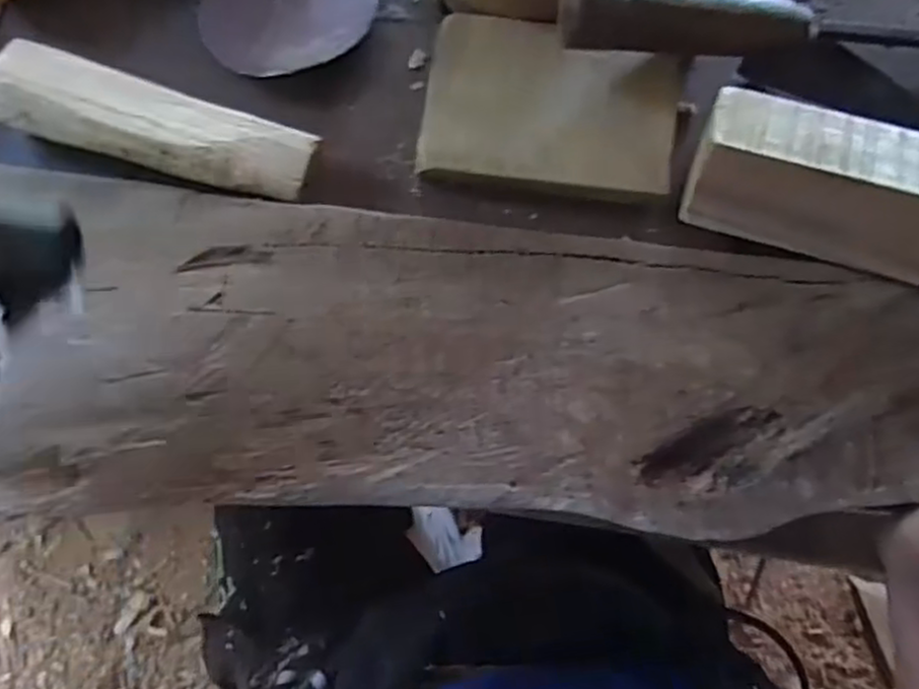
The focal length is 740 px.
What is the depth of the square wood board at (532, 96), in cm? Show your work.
Opposite edges: (426, 91), (677, 126)
Real size: about 12.4 cm
Size in the image = sqrt((677 - 426)^2 + (126 - 91)^2) = 253 px
Depth = focal length * real size / size in the image = 740 * 12.4 / 253 = 36.3 cm
